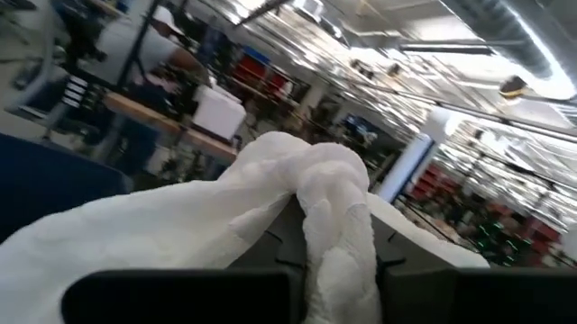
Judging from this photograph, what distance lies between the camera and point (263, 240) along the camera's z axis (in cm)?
6.9

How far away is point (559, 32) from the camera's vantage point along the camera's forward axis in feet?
7.373

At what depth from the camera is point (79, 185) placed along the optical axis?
1.451 ft

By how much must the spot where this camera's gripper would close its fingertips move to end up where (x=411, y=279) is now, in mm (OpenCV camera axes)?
(10, 1, -61)

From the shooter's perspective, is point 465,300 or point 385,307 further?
point 385,307

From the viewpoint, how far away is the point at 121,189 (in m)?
0.464

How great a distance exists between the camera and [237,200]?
106 mm

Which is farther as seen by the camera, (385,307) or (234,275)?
(385,307)

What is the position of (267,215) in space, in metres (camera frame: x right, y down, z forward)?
(-0.007, 0.017, 0.097)

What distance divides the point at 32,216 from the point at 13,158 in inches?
3.36

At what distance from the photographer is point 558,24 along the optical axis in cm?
221.1

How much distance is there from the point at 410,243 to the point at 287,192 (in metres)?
0.045

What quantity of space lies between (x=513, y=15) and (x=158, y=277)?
3.002 m

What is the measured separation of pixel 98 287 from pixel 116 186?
49.9 centimetres

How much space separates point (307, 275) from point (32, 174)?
0.508m

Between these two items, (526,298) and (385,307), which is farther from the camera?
(385,307)

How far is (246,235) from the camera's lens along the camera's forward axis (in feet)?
0.313

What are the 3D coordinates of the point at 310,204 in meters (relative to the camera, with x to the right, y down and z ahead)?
(0.006, 0.012, 0.084)

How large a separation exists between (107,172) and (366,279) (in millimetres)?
497

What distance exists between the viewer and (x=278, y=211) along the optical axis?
9.7cm

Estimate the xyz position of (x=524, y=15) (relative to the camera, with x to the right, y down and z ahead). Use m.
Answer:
(1.780, -1.113, 2.182)

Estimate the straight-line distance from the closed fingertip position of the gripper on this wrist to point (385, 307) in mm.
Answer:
54

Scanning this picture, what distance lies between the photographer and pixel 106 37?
80.53 inches
